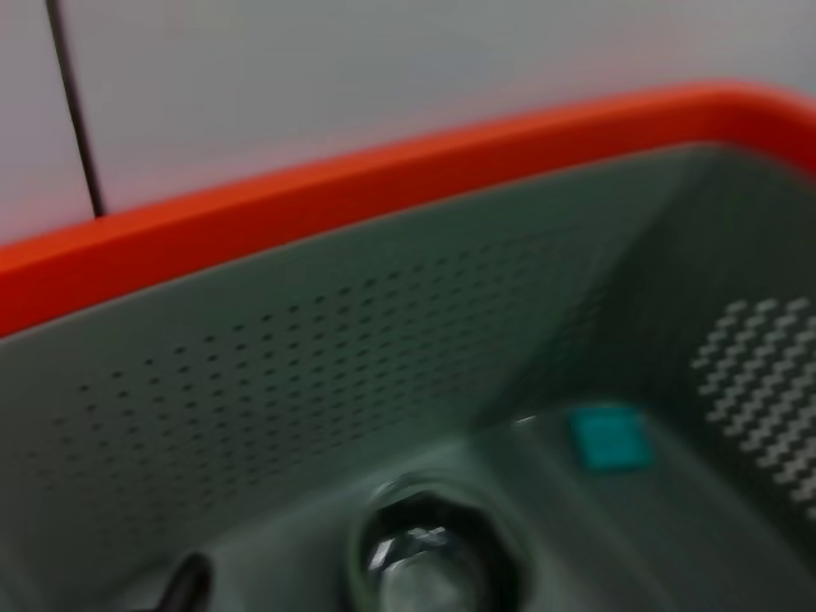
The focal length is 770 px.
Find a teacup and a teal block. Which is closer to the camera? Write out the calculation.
Teacup: pixel (434, 561), depth ≈ 33.9 cm
Teal block: pixel (611, 437), depth ≈ 39.8 cm
Comparison: 33.9 < 39.8
Closer: teacup
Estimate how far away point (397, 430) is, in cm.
36.0
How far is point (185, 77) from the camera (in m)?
0.195
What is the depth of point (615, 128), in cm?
27.9
